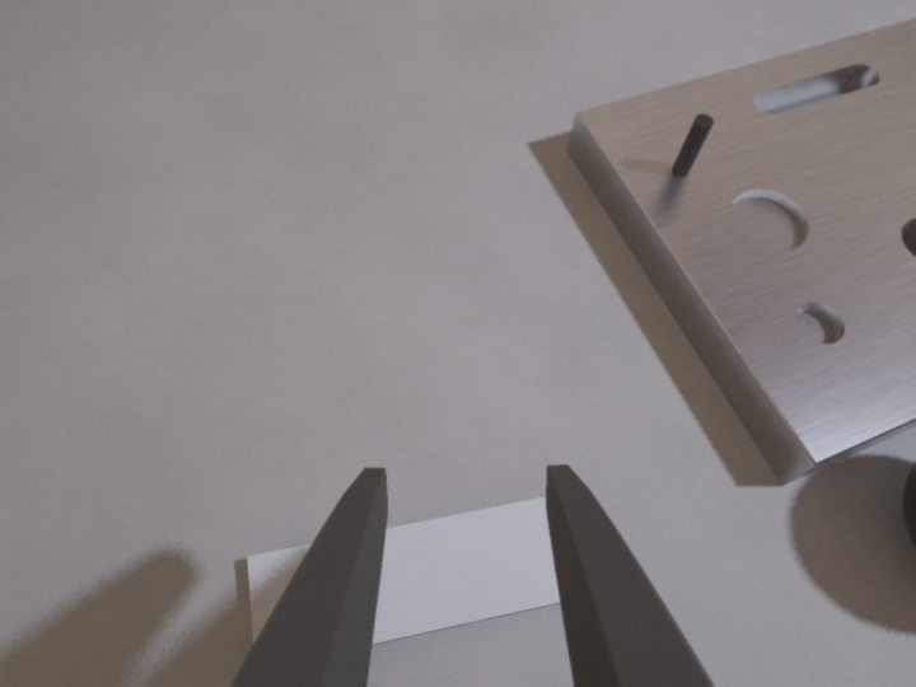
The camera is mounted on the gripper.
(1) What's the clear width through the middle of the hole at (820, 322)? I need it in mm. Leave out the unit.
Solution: 13
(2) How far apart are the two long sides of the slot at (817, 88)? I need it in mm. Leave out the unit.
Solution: 10
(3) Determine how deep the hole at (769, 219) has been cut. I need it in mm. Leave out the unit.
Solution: 3
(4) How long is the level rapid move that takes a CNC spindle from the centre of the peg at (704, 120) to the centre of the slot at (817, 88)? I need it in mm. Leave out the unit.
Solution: 63
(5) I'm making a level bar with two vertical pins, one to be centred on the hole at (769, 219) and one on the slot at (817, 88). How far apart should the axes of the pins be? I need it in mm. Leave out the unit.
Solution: 61
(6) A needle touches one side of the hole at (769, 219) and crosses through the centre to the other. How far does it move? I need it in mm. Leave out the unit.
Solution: 22
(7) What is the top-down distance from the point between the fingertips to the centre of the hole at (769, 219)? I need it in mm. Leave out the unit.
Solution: 126
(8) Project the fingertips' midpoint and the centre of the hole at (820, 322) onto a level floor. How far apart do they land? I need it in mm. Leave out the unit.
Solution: 110
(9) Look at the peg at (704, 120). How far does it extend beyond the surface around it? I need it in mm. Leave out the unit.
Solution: 20
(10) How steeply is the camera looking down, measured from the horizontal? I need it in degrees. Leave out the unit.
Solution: 62
